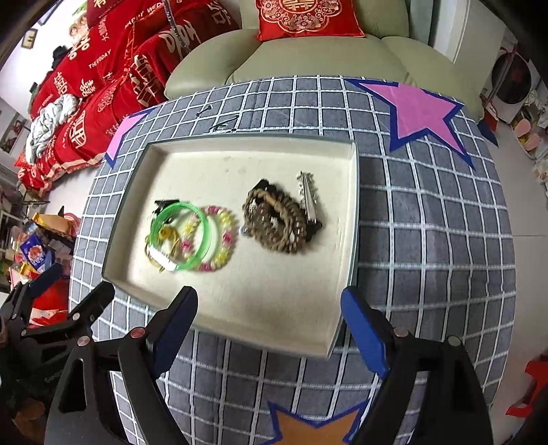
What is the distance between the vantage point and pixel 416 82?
32.3 cm

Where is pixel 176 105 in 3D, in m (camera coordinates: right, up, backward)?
(-0.181, 0.252, -0.331)

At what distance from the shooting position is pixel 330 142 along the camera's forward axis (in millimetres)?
202

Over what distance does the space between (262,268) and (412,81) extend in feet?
1.872

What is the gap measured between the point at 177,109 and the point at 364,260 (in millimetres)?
405

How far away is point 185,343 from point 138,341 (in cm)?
16.6

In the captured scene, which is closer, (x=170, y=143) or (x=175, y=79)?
(x=170, y=143)

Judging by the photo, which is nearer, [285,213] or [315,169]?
[285,213]

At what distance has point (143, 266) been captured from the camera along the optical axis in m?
0.239

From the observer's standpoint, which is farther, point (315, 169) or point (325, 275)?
point (315, 169)

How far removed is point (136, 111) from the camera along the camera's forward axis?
28.34 inches

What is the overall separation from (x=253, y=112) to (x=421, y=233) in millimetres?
276

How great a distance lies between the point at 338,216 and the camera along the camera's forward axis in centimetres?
20.7

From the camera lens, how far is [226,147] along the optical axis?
0.829 feet

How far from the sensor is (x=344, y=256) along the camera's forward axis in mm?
193

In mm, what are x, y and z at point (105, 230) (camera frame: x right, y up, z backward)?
(-277, 6, -280)

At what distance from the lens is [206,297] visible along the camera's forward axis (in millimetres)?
211

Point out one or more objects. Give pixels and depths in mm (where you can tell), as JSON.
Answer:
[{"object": "green bangle", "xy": [156, 222]}, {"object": "cream tray", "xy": [240, 318], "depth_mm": 199}, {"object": "orange star", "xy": [319, 428]}, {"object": "brown bead bracelet", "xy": [274, 218]}, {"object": "silver hairpin", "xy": [307, 194], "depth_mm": 210}, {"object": "gold chain", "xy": [168, 236]}]
